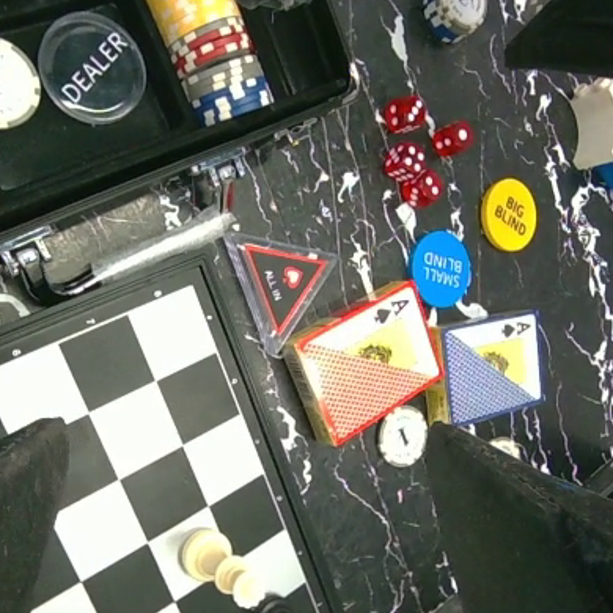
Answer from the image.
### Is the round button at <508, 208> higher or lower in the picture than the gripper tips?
Higher.

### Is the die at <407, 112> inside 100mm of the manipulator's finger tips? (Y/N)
N.

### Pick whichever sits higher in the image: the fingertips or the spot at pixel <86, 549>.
The fingertips.

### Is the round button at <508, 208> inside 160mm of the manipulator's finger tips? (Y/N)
N.

